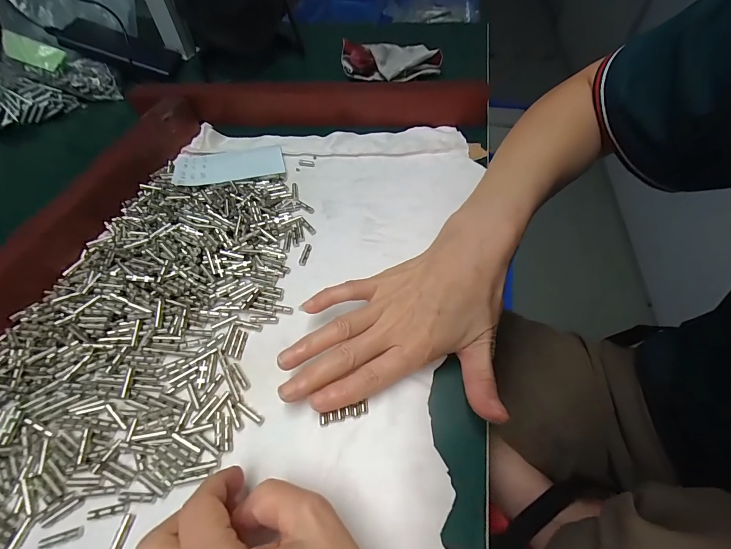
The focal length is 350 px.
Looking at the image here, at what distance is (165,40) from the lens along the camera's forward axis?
19.66 inches

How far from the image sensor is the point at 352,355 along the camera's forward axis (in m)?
0.21

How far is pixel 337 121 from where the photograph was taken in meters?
0.40

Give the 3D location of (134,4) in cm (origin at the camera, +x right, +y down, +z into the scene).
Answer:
(-30.5, -35.7, 46.3)

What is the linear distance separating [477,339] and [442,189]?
0.543 feet

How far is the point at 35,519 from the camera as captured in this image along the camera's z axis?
193 mm

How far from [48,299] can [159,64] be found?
16.17 inches

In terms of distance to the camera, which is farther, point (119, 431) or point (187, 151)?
point (187, 151)

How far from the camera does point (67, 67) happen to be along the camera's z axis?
442 mm

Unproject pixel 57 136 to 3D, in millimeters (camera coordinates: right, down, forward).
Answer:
(-387, -174, 440)

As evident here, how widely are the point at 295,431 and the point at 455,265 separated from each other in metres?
0.14

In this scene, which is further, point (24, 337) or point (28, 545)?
point (24, 337)

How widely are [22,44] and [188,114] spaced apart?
0.809 ft

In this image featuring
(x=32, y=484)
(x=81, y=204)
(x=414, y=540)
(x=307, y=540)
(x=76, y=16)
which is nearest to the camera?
(x=307, y=540)

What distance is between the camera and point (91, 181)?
32.1cm

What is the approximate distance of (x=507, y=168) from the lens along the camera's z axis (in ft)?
0.87

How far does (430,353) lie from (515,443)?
0.27m

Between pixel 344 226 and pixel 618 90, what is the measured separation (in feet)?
0.74

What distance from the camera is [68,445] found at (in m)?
0.21

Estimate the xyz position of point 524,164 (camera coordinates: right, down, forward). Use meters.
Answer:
(0.119, -0.082, 0.261)

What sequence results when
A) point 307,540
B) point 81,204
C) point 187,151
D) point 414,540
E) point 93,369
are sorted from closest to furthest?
1. point 307,540
2. point 414,540
3. point 93,369
4. point 81,204
5. point 187,151

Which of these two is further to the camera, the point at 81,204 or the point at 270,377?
the point at 81,204

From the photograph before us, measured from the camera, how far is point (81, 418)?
0.22m
